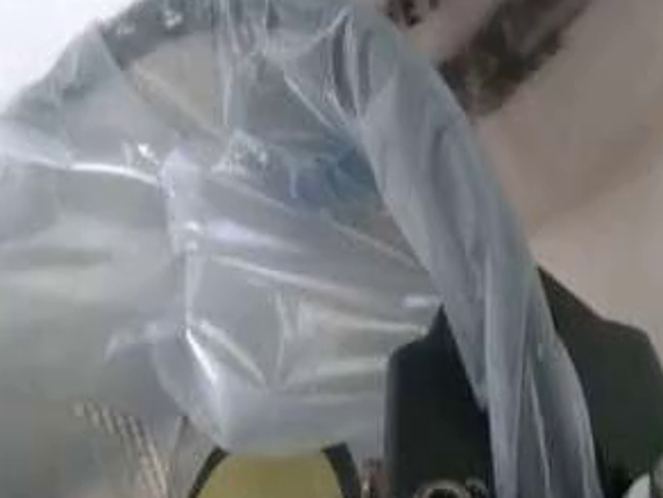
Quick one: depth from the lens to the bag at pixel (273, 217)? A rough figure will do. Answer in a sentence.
The bag at pixel (273, 217) sits about 16 centimetres away.
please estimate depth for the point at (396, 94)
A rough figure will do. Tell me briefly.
Looks like 14 centimetres.
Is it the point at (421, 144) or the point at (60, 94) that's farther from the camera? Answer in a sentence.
The point at (60, 94) sits farther back.
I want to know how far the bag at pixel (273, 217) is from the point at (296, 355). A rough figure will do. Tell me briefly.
About 2 centimetres, straight-line.
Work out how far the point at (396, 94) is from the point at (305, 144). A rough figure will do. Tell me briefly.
Somewhere around 3 centimetres.
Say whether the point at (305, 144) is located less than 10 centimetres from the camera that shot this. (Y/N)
N.
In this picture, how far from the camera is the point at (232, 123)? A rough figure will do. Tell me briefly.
16 centimetres, roughly.
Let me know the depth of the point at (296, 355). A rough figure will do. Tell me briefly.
Somewhere near 16 centimetres.
